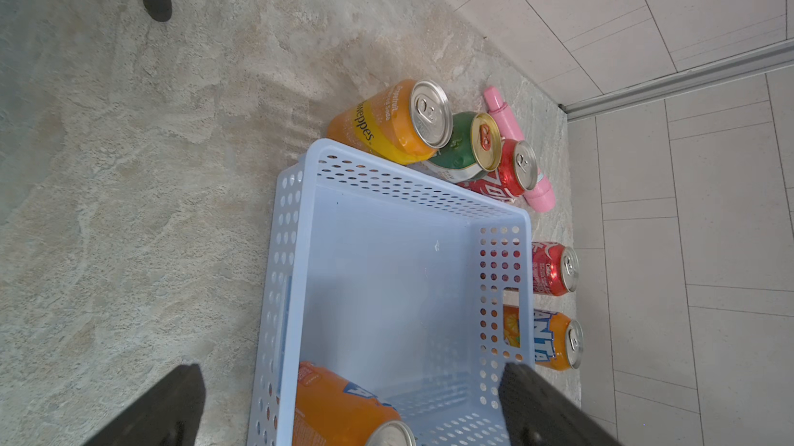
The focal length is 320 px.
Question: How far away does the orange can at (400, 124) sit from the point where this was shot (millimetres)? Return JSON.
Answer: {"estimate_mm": 249}

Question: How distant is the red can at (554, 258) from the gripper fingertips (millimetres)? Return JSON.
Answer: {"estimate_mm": 390}

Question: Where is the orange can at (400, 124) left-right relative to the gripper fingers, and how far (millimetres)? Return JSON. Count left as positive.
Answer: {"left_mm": -36}

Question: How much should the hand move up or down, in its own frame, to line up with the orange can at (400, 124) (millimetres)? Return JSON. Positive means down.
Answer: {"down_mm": -19}

